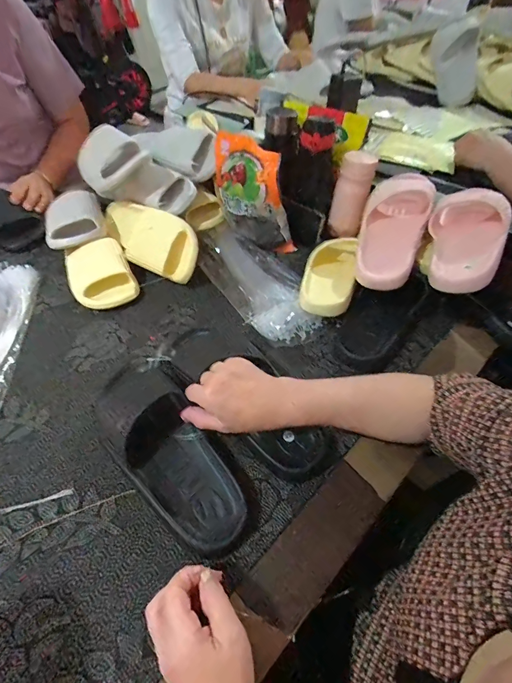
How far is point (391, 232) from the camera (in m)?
0.535
